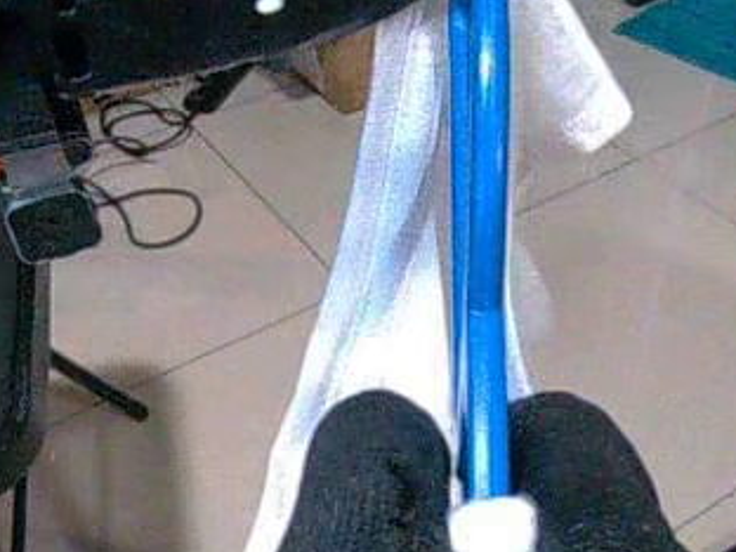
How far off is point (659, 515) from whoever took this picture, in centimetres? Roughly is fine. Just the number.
8
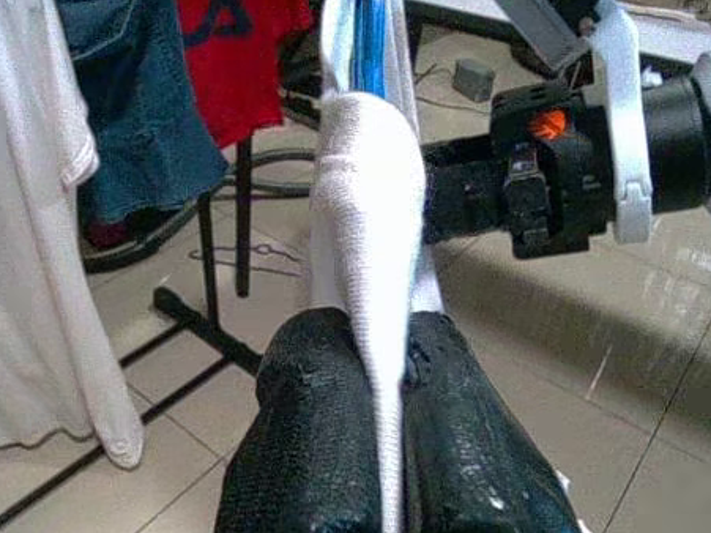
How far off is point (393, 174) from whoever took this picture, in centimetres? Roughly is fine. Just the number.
9
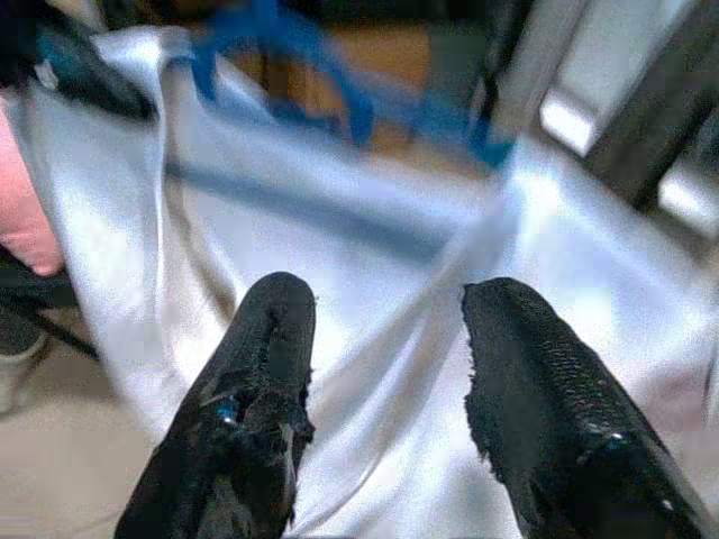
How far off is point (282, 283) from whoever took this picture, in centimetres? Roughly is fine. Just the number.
9
